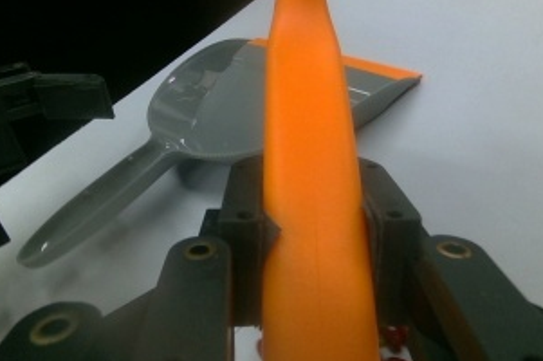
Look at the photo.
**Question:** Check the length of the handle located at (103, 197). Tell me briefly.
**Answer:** Roughly 4 in.

